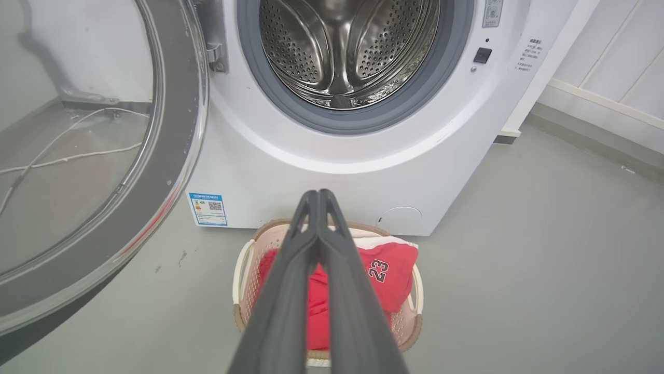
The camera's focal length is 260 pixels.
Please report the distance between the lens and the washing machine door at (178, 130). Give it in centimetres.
28.1 centimetres.
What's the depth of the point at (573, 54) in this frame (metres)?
1.335 metres.
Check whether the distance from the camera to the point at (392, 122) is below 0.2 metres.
No.
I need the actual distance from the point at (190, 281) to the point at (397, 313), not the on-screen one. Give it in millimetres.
434 millimetres.
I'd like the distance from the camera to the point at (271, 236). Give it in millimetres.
513 millimetres.
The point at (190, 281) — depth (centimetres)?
54.6 centimetres.
